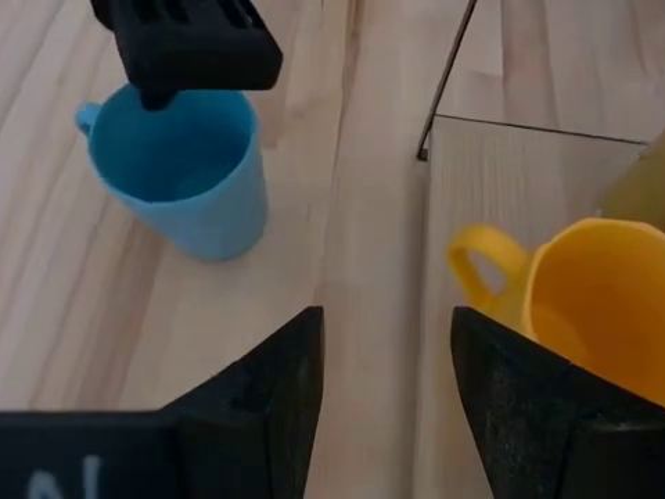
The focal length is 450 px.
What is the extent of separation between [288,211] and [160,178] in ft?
0.295

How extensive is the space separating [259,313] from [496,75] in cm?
29.1

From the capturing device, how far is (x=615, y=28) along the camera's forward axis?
420 mm

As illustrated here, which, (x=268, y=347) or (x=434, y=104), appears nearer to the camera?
(x=268, y=347)

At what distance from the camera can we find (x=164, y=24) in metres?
0.151

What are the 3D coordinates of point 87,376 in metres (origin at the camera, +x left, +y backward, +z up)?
(0.152, -0.285, -0.079)

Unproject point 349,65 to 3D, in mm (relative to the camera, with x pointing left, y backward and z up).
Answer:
(-15, -389, 159)

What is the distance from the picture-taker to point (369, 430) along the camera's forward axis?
279 mm

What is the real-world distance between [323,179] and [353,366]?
0.465 feet

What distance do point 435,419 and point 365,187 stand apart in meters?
0.176

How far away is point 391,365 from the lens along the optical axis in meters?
0.295

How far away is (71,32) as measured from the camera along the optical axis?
39.0 centimetres

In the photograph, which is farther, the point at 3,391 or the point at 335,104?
the point at 335,104

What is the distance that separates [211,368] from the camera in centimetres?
29.0

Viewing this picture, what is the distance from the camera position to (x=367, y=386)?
0.289 m

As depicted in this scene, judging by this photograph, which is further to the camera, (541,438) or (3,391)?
(3,391)

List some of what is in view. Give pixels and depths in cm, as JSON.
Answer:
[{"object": "orange-yellow mug", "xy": [629, 319], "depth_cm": 20.9}]

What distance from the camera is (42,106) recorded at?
360 mm
